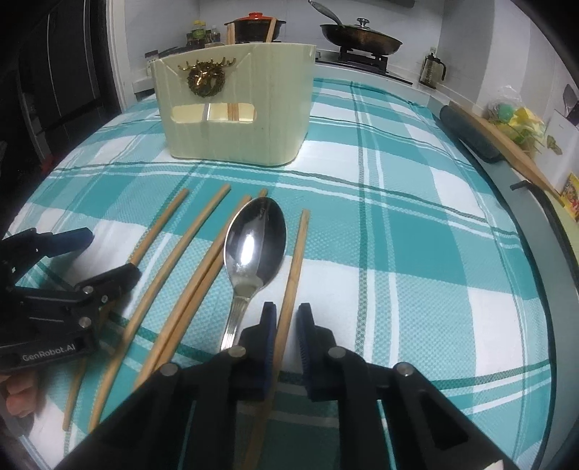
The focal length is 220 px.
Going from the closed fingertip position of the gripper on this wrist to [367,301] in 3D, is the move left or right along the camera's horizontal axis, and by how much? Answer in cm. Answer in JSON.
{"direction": "right", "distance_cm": 5.0}

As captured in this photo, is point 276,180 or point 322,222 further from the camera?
point 276,180

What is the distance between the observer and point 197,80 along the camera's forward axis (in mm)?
140

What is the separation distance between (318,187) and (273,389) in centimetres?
16.4

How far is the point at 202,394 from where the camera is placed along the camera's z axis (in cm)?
5.5

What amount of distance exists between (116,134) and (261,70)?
36.6 cm

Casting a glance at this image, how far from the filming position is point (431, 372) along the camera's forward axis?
10.1 centimetres

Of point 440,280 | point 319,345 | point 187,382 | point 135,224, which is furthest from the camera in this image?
point 135,224

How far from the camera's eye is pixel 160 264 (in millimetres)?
140

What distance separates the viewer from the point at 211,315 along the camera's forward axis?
0.122 meters

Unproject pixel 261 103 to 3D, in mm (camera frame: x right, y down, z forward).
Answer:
(-21, -124, 157)

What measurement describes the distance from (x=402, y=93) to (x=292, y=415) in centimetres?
72.6

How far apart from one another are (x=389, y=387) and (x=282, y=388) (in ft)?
0.193

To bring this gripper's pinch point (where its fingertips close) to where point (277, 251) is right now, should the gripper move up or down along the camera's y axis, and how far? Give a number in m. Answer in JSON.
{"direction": "up", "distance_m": 0.036}

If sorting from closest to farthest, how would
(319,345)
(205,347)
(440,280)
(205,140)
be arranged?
(319,345) < (205,347) < (440,280) < (205,140)

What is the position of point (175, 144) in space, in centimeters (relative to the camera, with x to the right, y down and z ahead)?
(-12.5, -11.9, 20.8)

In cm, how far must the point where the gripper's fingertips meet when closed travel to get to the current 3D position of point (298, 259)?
3.6

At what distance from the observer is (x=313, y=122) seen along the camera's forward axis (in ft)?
0.940

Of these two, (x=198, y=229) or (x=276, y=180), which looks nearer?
(x=198, y=229)

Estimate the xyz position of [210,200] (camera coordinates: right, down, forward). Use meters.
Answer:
(-0.063, -0.041, 0.174)

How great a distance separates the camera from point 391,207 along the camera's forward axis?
18.4cm

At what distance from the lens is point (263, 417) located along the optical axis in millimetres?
90

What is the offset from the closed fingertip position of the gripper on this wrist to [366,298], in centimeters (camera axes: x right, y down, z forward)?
(5.0, -0.6, 0.3)

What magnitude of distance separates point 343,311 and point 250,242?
0.069 m

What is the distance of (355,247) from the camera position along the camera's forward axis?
0.511ft

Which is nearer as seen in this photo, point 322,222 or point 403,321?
point 403,321

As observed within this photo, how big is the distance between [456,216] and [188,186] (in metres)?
0.275
